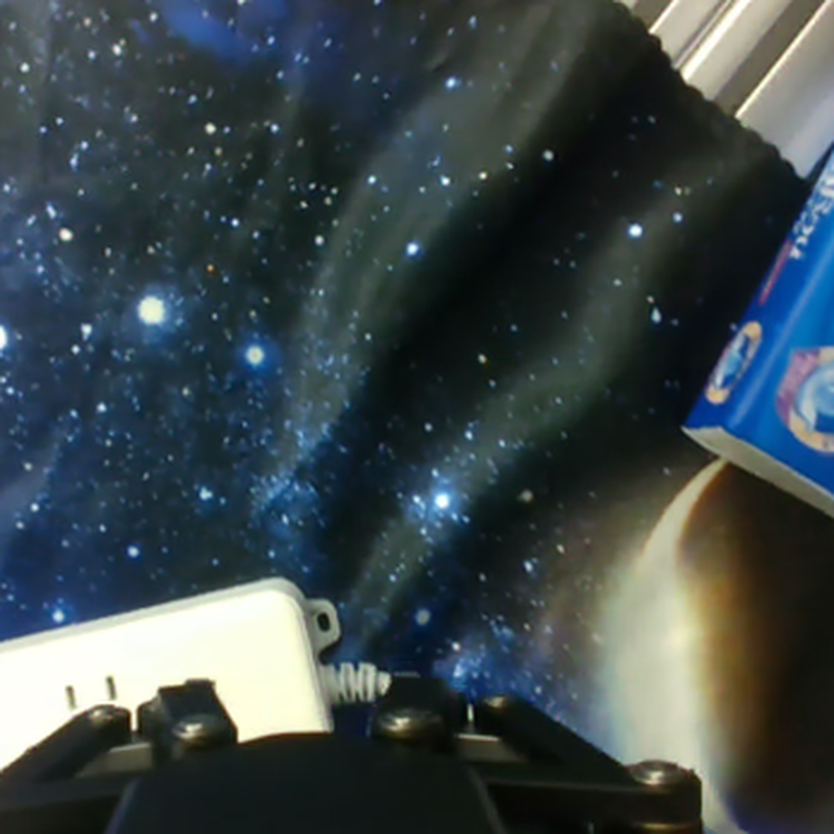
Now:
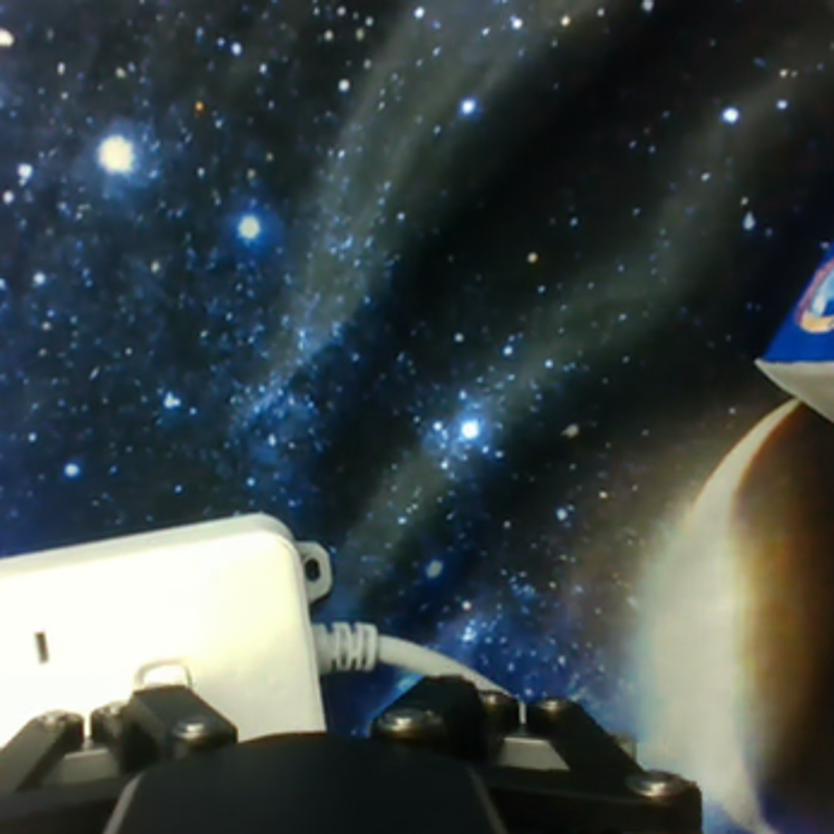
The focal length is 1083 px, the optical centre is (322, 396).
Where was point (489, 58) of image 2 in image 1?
[426, 210]
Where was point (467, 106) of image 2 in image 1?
[412, 248]
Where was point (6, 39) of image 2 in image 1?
[67, 235]
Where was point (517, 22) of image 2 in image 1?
[446, 180]
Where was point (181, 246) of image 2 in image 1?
[204, 373]
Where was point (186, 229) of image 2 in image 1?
[206, 360]
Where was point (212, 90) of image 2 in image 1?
[219, 255]
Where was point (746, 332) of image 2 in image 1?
[668, 405]
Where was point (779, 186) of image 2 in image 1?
[681, 284]
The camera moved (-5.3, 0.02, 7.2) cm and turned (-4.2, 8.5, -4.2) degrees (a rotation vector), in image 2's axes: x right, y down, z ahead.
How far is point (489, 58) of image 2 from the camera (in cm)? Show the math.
Same point in image 1: (426, 210)
Lens distortion: small
Without the rotation = (426, 210) rotated by (4.2, -8.5, 4.2) degrees = (282, 130)
Shift in x = 282 - 489 = -207 px
Pixels from centre = 282 - 322 = -40 px
Depth = (focal length * move right - pixels from centre * move ahead) / shift = (1083 * (-5.3) - (-40) * 7.2) / (-207) = (-5739.9 - (-288)) / (-207) = -5451.9 / (-207) = 26.3 cm
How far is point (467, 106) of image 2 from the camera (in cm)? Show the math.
Same point in image 1: (412, 248)
Lens distortion: small
Without the rotation = (412, 248) rotated by (4.2, -8.5, 4.2) degrees = (265, 168)
Shift in x = 265 - 467 = -202 px
Pixels from centre = 265 - 322 = -57 px
Depth = (focal length * move right - pixels from centre * move ahead) / shift = (1083 * (-5.3) - (-57) * 7.2) / (-202) = (-5739.9 - (-410.4)) / (-202) = -5329.5 / (-202) = 26.4 cm
